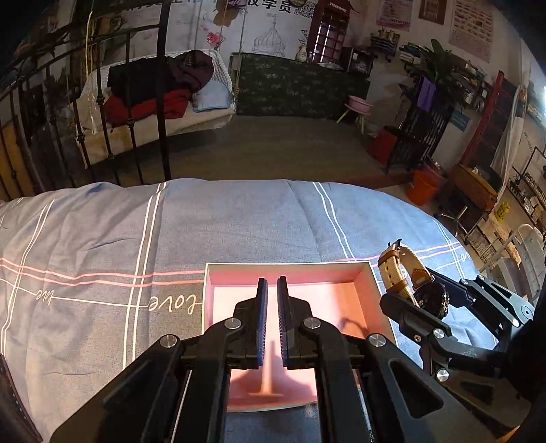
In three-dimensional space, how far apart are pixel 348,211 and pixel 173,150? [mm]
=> 1522 mm.
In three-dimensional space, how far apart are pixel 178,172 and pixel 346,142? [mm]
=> 1732 mm.
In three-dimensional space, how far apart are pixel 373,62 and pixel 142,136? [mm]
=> 3203 mm.
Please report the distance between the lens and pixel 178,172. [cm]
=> 124.8 cm.
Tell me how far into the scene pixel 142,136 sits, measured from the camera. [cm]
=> 98.4 cm.
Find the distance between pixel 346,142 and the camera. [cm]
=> 204.5 cm.
